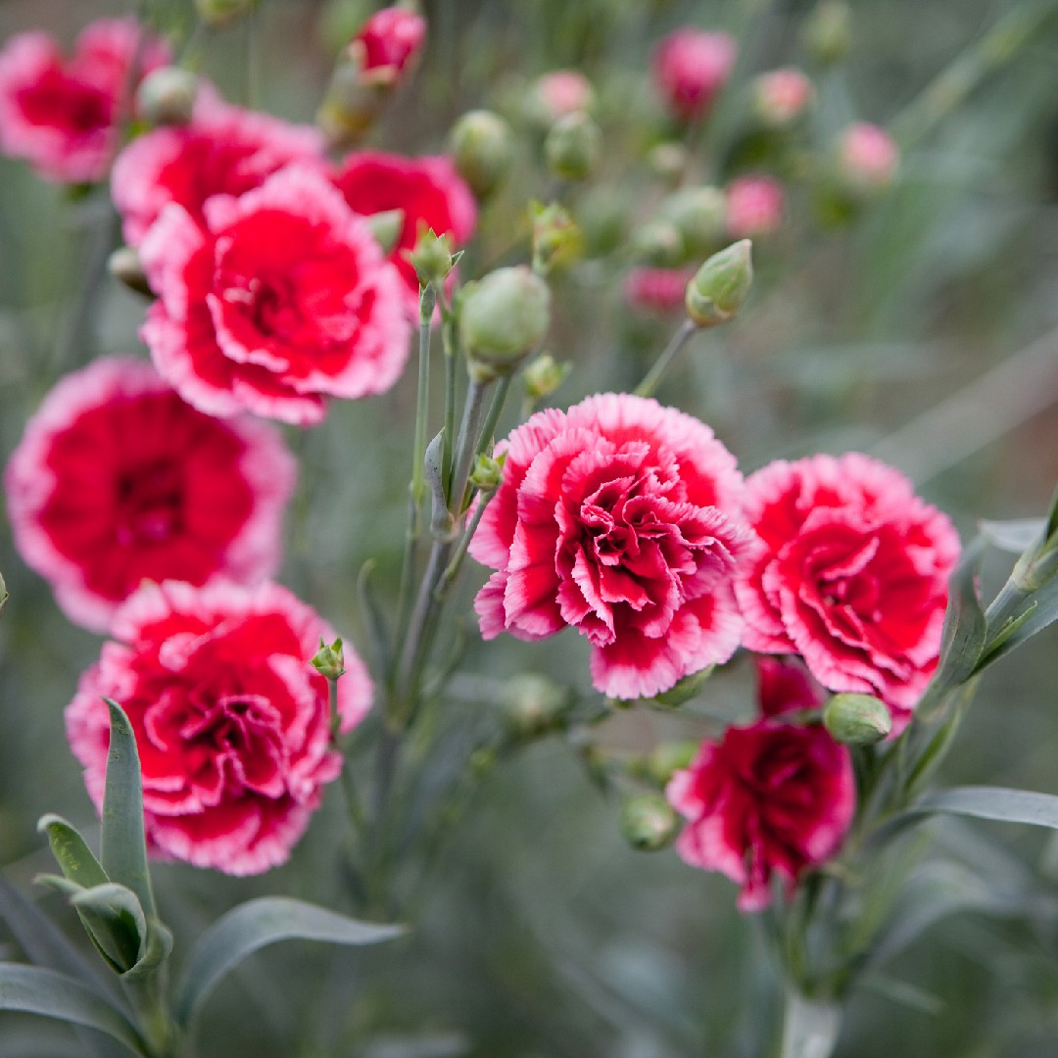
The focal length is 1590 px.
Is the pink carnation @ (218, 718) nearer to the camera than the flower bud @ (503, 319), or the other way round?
flower bud
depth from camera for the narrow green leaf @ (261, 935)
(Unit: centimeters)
23.4
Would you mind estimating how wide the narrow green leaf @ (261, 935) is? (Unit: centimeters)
0.7
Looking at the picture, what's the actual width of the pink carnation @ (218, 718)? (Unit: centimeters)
4.4
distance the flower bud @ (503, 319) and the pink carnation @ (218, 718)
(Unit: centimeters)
7.8
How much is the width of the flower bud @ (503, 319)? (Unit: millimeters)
12
